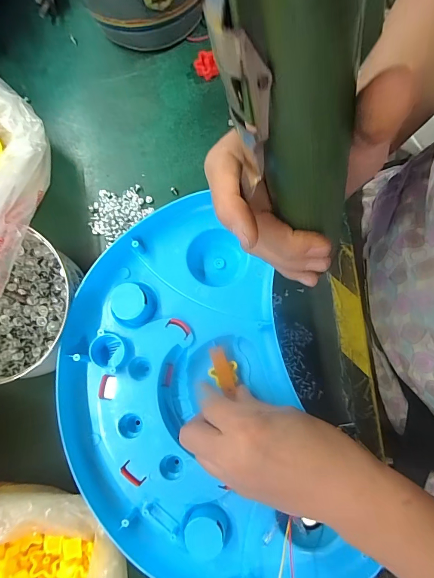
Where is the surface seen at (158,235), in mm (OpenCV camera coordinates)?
(-52, -42, 301)

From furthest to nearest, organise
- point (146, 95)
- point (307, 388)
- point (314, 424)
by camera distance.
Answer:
point (146, 95) > point (307, 388) > point (314, 424)

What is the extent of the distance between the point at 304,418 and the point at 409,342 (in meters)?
0.107

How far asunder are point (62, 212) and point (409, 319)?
339mm

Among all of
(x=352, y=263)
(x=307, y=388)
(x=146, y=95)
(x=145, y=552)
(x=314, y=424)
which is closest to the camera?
(x=314, y=424)

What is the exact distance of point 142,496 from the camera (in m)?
0.241

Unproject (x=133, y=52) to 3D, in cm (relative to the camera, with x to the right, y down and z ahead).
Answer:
(-8.8, -24.8, 39.9)

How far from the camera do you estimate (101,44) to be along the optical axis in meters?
0.408

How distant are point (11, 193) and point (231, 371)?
0.240 m

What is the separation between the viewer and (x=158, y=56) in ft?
1.315

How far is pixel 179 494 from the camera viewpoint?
0.779ft

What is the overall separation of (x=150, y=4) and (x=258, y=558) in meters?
0.493

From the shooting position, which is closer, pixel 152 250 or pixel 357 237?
pixel 152 250

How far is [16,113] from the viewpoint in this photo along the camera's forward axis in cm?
33.8

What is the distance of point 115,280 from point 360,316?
238 millimetres

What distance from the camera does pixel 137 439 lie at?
0.830 ft

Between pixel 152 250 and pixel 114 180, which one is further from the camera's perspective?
pixel 114 180

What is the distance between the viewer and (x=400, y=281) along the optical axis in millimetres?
234

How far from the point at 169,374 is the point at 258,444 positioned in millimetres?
132

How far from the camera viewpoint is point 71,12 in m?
0.418

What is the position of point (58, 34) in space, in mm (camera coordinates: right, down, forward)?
(-174, -272, 416)

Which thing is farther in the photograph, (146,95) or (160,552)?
(146,95)

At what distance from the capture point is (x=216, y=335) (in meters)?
0.275
